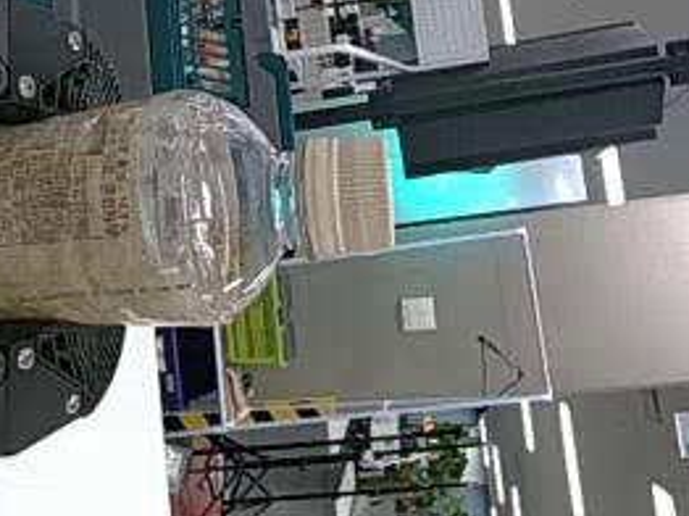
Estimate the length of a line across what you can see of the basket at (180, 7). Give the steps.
True size ≈ 9.3 cm
Edge pixels: (148, 10), (237, 2)
Size in pixels = √((237 - 148)² + (10 - 2)²) = 89 px
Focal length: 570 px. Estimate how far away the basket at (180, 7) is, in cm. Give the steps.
Distance = focal length × true size / size in pixels = 570 × 9.3 / 89 = 59.6 cm
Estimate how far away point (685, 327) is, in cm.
206.6
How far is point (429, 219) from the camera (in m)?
2.27
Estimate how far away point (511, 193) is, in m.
2.24
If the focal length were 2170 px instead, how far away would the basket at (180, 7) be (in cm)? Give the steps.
Distance = focal length × true size / size in pixels = 2170 × 9.3 / 89 = 226.8 cm
